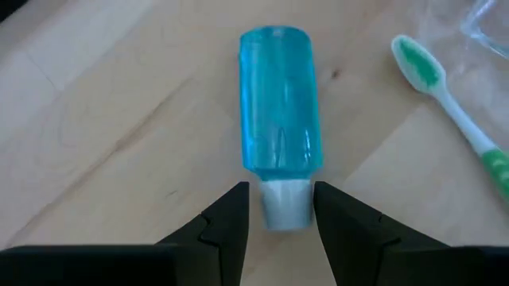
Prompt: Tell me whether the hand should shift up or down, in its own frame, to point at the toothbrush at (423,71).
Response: Up.

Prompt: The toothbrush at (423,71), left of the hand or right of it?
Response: Right.

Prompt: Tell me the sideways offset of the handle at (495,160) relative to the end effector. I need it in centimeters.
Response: 9.3 cm right.

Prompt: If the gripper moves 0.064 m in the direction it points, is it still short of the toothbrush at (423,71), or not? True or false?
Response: False.

